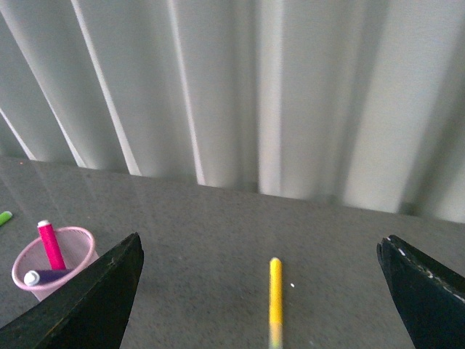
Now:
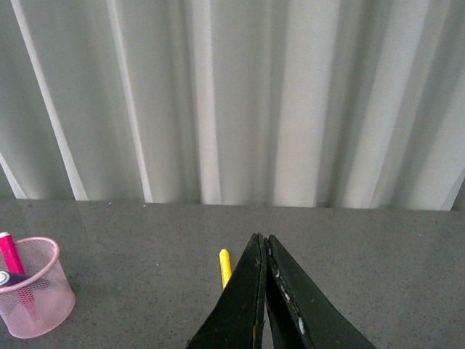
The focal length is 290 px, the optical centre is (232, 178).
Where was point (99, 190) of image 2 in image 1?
[152, 167]
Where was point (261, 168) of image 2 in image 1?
[333, 159]
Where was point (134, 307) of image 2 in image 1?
[169, 313]
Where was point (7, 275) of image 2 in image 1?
[37, 276]
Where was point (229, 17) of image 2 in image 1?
out of view
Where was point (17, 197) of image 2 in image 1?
[78, 165]
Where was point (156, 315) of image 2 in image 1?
[191, 328]
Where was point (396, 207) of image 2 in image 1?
out of view
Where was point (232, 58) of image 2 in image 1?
[310, 20]
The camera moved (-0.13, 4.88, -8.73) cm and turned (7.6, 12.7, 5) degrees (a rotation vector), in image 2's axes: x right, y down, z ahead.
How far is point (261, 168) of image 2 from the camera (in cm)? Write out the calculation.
Same point in image 1: (333, 159)
Lens distortion: small
With the camera's turn undone = (333, 159) rotated by (-7.6, -12.7, -5) degrees = (265, 192)
Parallax in y = 192 - 168 = 24 px
Pixels from centre = 192 - 178 = 14 px
Depth = (focal length * move down - pixels from centre * move ahead) / parallax = (290 * 4.88 - 14 * (-8.73)) / 24 = (1415.2 - (-122.22)) / 24 = 1537.42 / 24 = 64.1 cm
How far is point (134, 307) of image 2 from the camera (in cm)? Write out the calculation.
Same point in image 1: (169, 313)
Lens distortion: small
With the camera's turn undone = (169, 313) rotated by (-7.6, -12.7, -5) degrees = (105, 385)
Parallax in y = 385 - 307 = 78 px
Pixels from centre = 385 - 178 = 207 px
Depth = (focal length * move down - pixels from centre * move ahead) / parallax = (290 * 4.88 - 207 * (-8.73)) / 78 = (1415.2 - (-1807.11)) / 78 = 3222.31 / 78 = 41.3 cm
